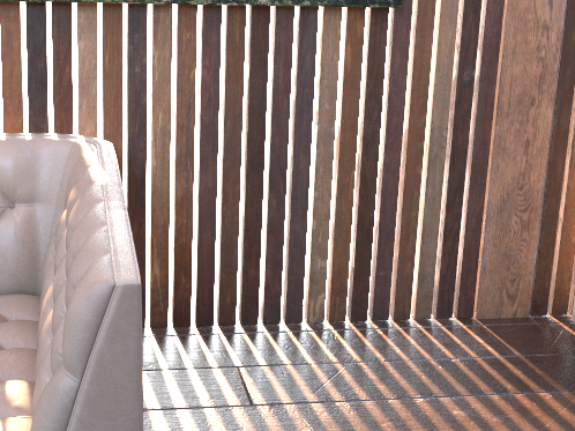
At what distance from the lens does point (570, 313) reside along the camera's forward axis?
4.66 metres

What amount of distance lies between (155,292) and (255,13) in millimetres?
1214

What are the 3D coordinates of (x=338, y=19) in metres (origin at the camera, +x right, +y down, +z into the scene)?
(0.20, -0.78, 4.05)

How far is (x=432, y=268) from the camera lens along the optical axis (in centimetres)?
445

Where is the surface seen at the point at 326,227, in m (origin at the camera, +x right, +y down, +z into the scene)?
(0.16, 0.05, 4.29)

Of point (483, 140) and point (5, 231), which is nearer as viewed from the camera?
point (5, 231)

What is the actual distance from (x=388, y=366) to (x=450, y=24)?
139 centimetres

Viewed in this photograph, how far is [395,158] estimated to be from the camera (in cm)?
427

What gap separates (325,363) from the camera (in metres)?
4.03

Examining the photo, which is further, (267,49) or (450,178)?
(450,178)

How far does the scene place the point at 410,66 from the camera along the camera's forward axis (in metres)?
4.20

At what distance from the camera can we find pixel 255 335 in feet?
14.0

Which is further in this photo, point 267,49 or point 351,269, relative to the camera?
point 351,269

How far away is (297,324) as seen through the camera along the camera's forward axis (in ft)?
14.4

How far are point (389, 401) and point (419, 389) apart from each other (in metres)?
0.16

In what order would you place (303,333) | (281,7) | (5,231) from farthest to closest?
(303,333) > (281,7) > (5,231)

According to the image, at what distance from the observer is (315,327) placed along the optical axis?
4371 millimetres

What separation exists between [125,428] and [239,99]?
1.89 m

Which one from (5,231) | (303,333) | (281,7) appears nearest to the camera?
(5,231)

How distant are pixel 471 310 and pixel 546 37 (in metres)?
1.21

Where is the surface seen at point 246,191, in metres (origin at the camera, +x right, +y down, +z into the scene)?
(-0.17, -0.10, 4.18)

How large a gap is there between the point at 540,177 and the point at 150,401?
1.94 metres

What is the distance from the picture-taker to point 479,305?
454cm
